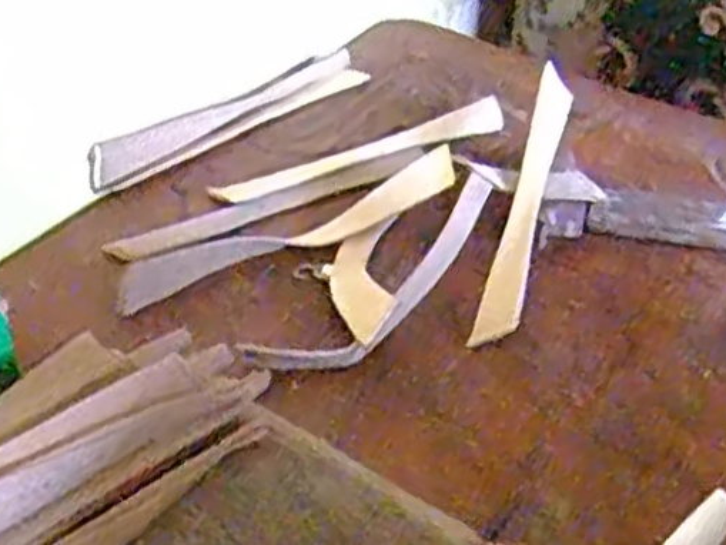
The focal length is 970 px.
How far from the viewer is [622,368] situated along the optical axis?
43.9cm

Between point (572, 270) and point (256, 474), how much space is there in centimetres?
21.0

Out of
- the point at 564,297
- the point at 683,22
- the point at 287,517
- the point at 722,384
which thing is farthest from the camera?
the point at 683,22

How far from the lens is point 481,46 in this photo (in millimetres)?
671

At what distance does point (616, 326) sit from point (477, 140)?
0.163m

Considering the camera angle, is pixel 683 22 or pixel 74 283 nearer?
pixel 74 283

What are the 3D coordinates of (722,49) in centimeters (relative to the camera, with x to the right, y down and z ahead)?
(23.3, -14.5, 63.2)

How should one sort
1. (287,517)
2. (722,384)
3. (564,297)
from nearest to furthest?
1. (287,517)
2. (722,384)
3. (564,297)

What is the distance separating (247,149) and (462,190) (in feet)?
0.451

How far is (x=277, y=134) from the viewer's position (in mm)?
577

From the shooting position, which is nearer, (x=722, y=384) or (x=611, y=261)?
(x=722, y=384)

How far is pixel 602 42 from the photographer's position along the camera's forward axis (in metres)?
0.721

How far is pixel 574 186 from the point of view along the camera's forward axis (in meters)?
0.501

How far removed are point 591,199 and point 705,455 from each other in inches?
5.76

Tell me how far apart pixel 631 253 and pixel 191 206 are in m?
0.231

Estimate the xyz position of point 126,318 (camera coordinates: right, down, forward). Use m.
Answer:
(-0.113, 0.022, 0.459)

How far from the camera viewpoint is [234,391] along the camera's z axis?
0.369 m

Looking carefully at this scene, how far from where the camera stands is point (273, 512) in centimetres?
34.7

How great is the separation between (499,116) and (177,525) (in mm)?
338

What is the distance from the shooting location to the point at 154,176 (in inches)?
20.95

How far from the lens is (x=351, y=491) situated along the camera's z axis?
35.5 centimetres

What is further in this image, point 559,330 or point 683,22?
point 683,22

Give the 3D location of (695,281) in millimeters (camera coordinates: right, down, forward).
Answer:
(162, 5, 475)
